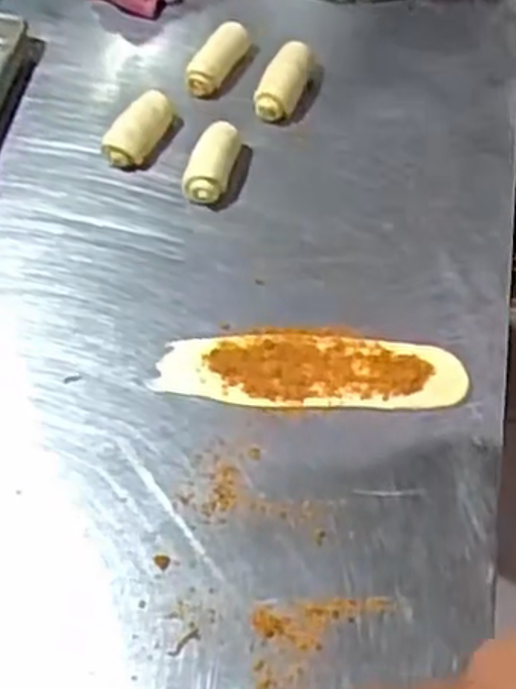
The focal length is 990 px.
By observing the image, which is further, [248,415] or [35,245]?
[35,245]

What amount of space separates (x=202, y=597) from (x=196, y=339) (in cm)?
19.6

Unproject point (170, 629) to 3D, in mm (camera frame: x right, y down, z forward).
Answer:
(-53, 175, 612)

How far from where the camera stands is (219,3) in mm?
973

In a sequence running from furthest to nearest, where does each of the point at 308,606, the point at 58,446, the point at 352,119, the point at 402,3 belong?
the point at 402,3, the point at 352,119, the point at 58,446, the point at 308,606

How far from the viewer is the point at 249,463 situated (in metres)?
0.672

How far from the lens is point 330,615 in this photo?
61.1 cm

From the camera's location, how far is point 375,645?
23.60 inches

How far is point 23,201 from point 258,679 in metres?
0.438

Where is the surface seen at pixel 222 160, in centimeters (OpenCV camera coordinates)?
(-2.8, -14.9, 80.1)

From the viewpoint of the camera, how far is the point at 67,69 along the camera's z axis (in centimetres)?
91.4

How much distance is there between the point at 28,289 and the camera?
76.1cm

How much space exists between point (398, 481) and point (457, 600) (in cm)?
8.8

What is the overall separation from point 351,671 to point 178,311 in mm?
295

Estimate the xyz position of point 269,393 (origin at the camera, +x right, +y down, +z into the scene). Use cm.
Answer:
(0.8, 3.5, 70.2)

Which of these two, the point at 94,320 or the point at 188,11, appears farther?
the point at 188,11

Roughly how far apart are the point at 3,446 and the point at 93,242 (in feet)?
0.625

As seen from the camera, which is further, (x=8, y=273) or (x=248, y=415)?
(x=8, y=273)

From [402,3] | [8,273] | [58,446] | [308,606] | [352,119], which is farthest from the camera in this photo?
[402,3]

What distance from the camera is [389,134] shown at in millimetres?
848

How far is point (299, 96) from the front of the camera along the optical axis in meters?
0.864

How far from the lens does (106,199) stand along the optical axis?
32.33 inches

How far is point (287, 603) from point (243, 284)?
258 mm
